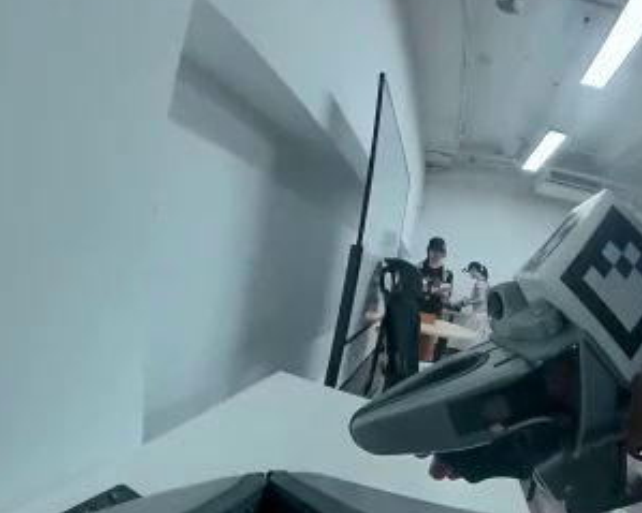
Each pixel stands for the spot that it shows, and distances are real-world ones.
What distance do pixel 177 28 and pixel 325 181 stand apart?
3.617ft

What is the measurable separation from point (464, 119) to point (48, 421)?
4.727 m

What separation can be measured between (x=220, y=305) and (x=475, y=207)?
15.998ft

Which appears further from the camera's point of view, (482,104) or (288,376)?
(482,104)

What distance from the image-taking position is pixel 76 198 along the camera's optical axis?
285 millimetres

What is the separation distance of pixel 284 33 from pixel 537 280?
0.788m

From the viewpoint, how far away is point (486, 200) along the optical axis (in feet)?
15.913

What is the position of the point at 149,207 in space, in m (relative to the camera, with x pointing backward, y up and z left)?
(-0.383, 0.071, 0.217)

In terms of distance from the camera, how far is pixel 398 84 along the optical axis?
2.237m

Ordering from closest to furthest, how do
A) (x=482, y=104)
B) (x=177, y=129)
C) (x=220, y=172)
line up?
(x=177, y=129)
(x=220, y=172)
(x=482, y=104)

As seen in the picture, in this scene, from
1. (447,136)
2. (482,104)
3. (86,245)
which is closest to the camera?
(86,245)

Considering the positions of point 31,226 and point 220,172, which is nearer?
point 31,226

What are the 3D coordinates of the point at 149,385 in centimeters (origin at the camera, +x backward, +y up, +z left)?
(-61.9, -28.4, 38.3)

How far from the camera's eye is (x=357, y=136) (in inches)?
52.75

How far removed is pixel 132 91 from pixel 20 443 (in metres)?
0.423

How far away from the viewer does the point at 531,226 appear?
4.638 metres

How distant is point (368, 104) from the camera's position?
1514mm

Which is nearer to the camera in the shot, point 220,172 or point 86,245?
point 86,245

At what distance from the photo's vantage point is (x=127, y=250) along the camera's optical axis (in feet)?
1.166

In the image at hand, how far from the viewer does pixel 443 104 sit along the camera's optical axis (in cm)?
357.0

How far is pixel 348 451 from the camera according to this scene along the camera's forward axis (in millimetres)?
517

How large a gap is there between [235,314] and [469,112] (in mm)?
4090

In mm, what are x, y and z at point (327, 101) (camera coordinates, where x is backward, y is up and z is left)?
(-989, 475, -29)
